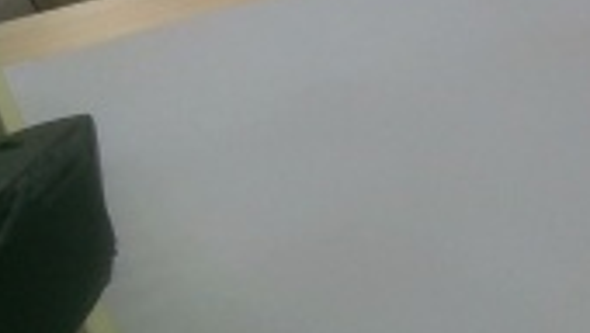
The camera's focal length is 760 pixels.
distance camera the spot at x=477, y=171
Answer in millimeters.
approx. 352 mm
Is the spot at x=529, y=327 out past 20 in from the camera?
no
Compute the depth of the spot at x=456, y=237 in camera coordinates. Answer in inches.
approx. 12.6 in
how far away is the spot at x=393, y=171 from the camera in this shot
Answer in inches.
approx. 14.0 in
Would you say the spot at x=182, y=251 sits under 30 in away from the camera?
yes
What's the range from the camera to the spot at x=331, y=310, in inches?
approx. 11.6 in
